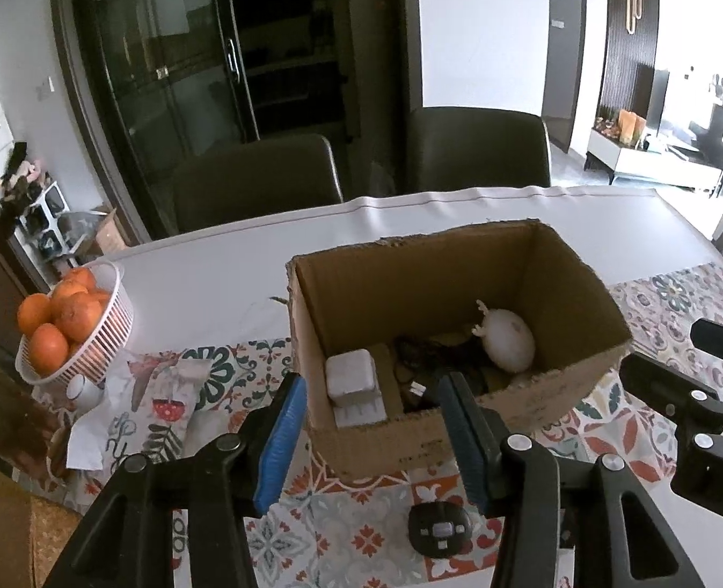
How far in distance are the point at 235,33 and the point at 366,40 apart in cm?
57.2

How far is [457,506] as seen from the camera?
229 millimetres

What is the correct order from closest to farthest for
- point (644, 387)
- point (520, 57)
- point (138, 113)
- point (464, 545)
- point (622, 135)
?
point (644, 387), point (464, 545), point (520, 57), point (138, 113), point (622, 135)

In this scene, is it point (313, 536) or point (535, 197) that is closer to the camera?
point (313, 536)

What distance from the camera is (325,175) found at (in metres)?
0.610

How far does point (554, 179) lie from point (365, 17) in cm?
182.4

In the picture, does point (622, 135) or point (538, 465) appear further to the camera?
point (622, 135)

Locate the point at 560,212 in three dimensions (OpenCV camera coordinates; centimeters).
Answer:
(37.9, -15.7, 53.6)

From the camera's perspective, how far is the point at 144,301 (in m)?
0.476

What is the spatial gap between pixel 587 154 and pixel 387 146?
1.920m

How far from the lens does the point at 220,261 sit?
0.522m

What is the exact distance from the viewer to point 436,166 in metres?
0.741

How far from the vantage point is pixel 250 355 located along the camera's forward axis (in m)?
0.385

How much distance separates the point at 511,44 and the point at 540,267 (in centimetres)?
133.1

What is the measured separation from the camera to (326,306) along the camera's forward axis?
30.0 centimetres

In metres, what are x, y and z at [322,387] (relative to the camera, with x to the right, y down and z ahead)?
(-0.033, 0.078, 0.266)

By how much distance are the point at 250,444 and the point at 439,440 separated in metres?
0.167

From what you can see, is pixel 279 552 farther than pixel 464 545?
Yes

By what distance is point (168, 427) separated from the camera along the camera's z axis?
280 millimetres

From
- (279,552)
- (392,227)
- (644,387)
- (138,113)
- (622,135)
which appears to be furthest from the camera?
(622,135)

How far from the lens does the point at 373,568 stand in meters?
0.212

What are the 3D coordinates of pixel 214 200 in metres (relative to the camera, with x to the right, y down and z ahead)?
(-0.306, -0.195, 0.621)

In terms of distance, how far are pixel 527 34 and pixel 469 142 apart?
2.955 feet
